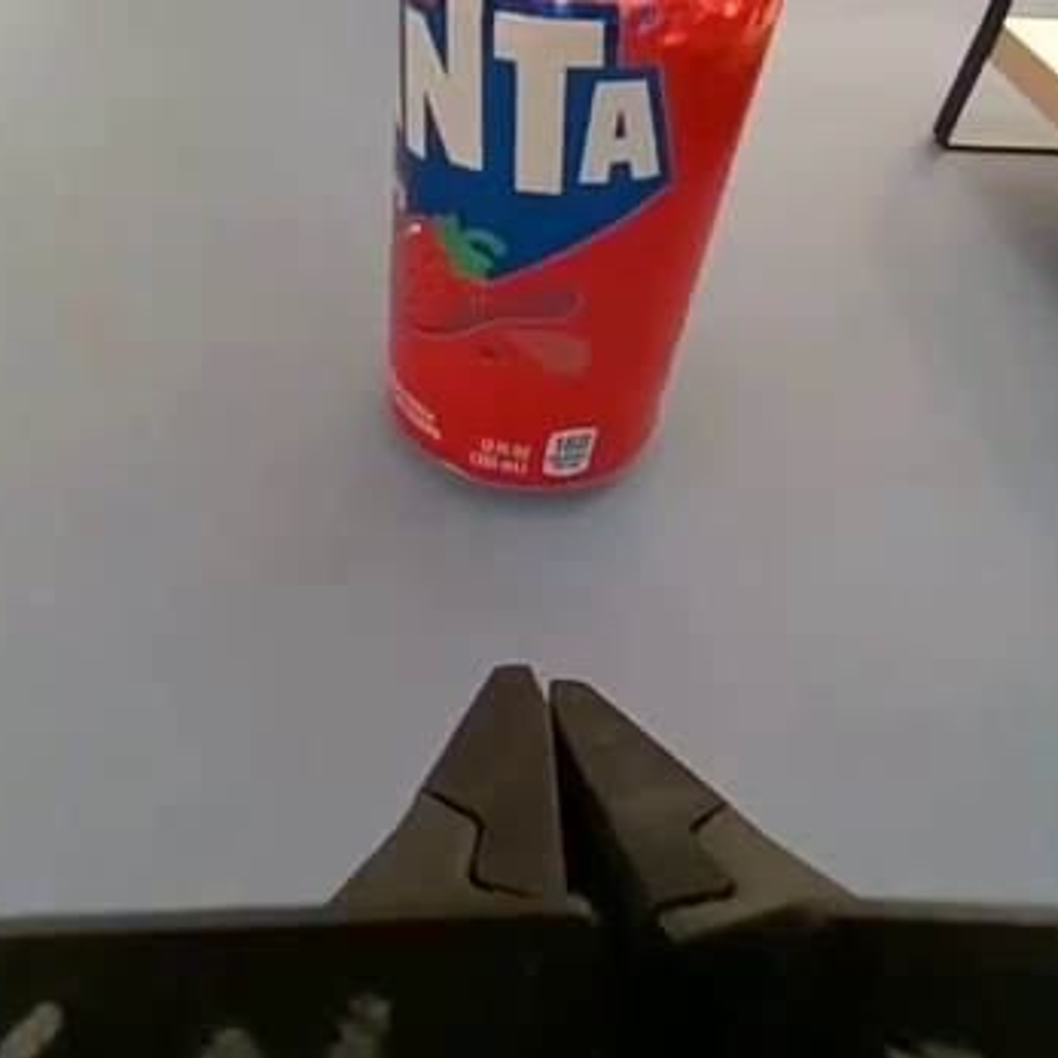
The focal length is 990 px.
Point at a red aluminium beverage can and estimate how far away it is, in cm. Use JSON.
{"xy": [571, 96], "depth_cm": 15.7}
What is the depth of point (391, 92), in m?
0.368
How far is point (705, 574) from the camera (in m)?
0.227
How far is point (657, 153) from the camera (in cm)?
16.6
